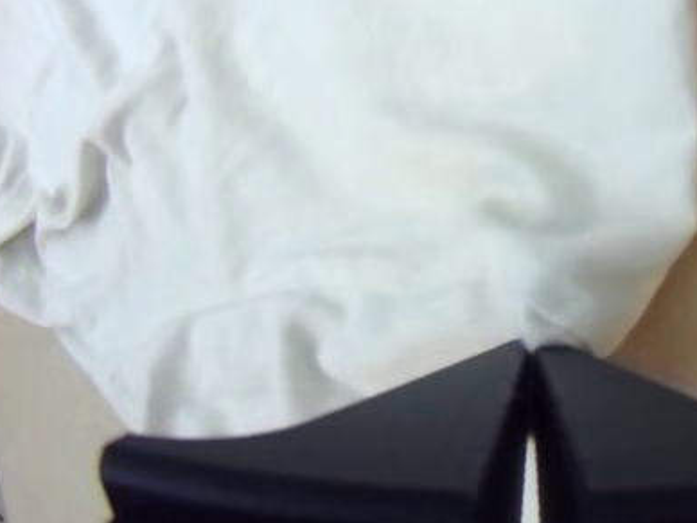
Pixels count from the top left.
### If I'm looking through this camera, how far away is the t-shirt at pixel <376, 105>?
Maybe 0.159 metres.

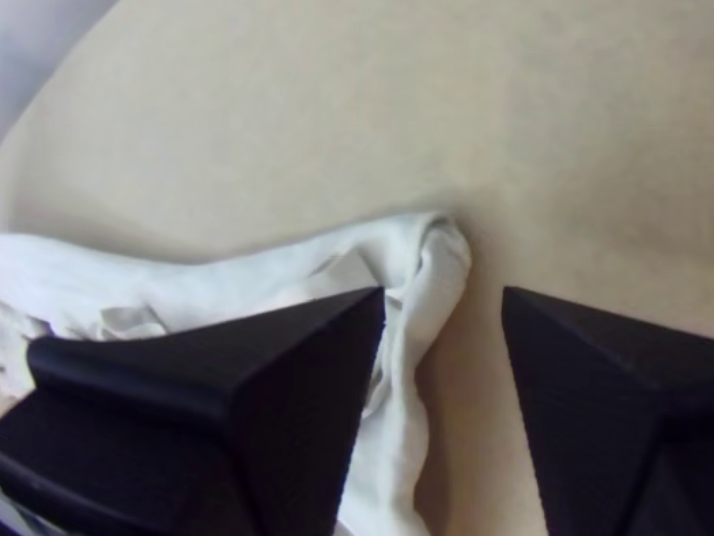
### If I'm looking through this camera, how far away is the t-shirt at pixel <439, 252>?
Maybe 0.135 metres.

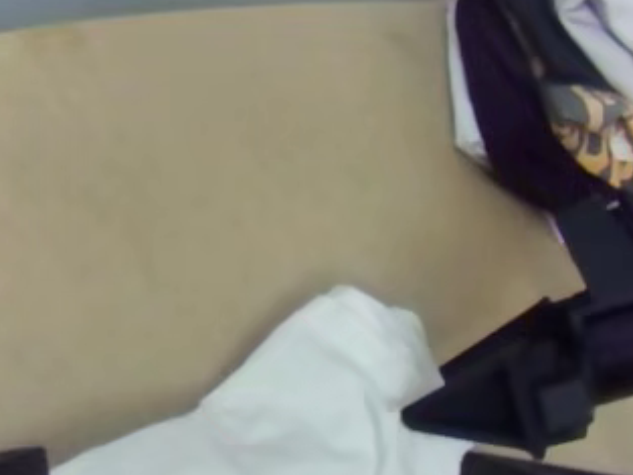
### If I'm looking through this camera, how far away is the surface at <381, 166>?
Maybe 0.517 metres.

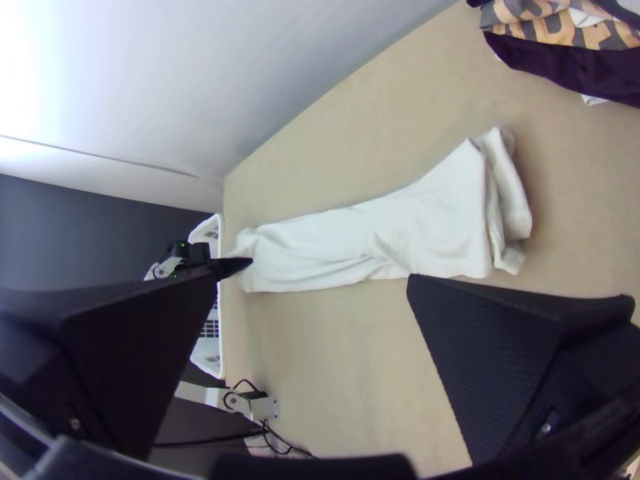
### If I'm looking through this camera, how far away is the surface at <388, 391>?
Maybe 0.415 metres.

